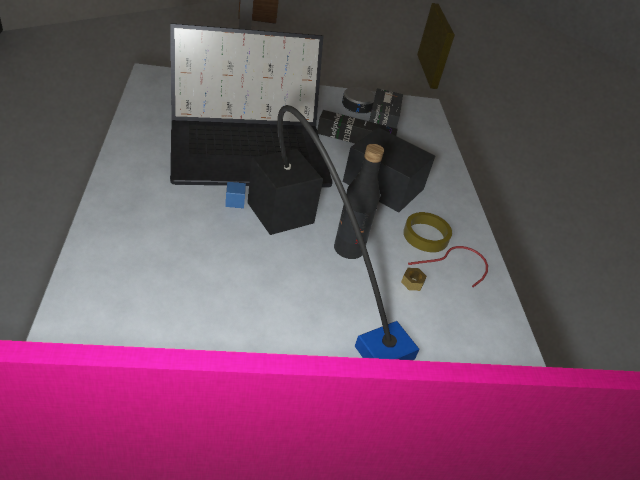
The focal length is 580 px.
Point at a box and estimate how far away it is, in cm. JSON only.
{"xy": [347, 127], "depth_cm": 137.1}
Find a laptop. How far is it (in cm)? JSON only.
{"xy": [240, 100], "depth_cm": 134.1}
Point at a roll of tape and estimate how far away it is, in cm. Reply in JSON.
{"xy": [422, 241], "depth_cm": 113.4}
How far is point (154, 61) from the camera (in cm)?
293.0
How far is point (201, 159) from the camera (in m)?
1.234
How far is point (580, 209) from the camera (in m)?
2.557
